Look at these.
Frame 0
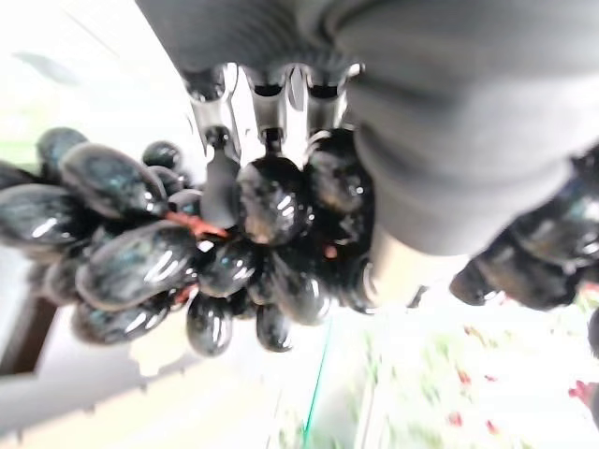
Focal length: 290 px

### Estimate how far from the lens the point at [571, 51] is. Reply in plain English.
The camera sees the point at [571, 51] at a depth of 2.9cm.

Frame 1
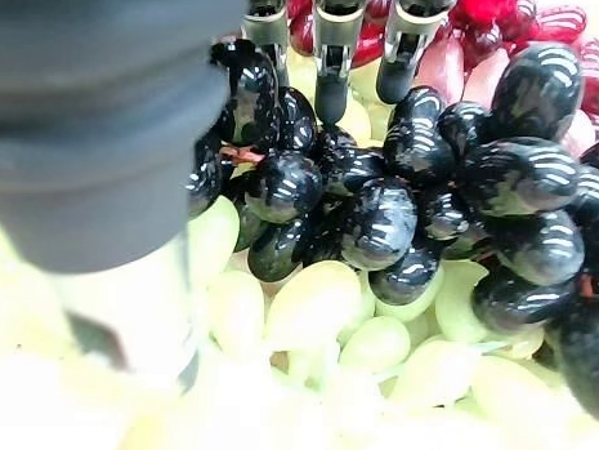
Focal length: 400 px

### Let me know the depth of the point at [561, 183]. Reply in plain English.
The point at [561, 183] is at a depth of 9.8cm.

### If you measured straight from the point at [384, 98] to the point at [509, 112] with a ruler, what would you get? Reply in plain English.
Going straight from the point at [384, 98] to the point at [509, 112] covers 4.8cm.

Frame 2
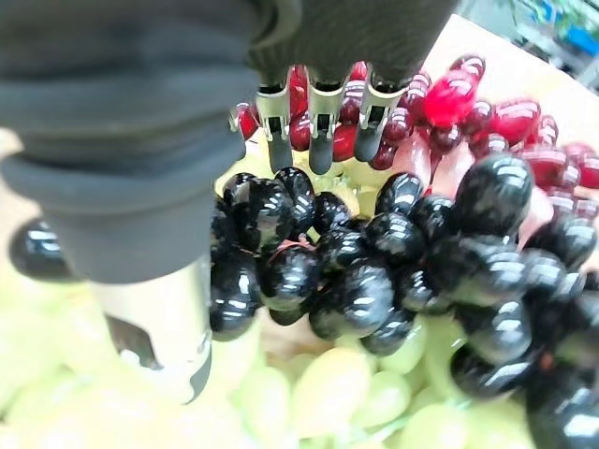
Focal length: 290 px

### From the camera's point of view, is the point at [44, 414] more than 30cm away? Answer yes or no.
no

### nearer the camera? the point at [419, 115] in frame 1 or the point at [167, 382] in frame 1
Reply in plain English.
Out of the point at [419, 115] in frame 1 and the point at [167, 382] in frame 1, closest to the camera is the point at [167, 382] in frame 1.

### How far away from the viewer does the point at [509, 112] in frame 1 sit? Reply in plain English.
The point at [509, 112] in frame 1 sits 11.8cm from the camera.

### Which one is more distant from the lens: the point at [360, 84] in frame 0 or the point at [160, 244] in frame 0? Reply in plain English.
Measured from the camera, the farther of the point at [360, 84] in frame 0 and the point at [160, 244] in frame 0 is the point at [160, 244] in frame 0.

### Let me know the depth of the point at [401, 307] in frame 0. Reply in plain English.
The depth of the point at [401, 307] in frame 0 is 7.8cm.

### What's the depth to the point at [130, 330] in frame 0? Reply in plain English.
Along the camera's viewing axis, the point at [130, 330] in frame 0 is 9.5cm out.

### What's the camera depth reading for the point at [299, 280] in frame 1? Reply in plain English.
From where the picture was taken, the point at [299, 280] in frame 1 is about 12.3cm away.

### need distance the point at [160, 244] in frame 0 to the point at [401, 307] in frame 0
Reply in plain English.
Going straight from the point at [160, 244] in frame 0 to the point at [401, 307] in frame 0 covers 6.7cm.

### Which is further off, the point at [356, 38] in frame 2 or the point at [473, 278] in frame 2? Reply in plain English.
Out of the point at [356, 38] in frame 2 and the point at [473, 278] in frame 2, the one further from the camera is the point at [473, 278] in frame 2.

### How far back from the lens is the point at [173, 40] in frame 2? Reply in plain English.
Seen from the camera, the point at [173, 40] in frame 2 lies at a depth of 4.0cm.

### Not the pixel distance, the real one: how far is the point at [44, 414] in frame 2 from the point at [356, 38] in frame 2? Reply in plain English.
The distance separating the point at [44, 414] in frame 2 and the point at [356, 38] in frame 2 is roughly 15.3cm.

